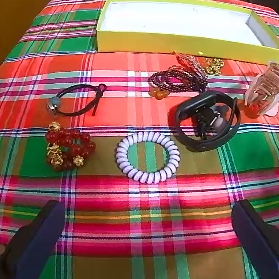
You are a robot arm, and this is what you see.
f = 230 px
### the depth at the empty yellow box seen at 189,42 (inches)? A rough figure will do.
11 inches

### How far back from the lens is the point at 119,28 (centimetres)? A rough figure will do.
32 centimetres

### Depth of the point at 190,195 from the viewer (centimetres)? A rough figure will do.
18 centimetres

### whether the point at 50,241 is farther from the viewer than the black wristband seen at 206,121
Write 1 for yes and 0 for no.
0

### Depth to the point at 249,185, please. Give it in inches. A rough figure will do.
7 inches

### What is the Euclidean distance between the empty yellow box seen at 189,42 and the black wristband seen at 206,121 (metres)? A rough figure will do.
0.13 metres

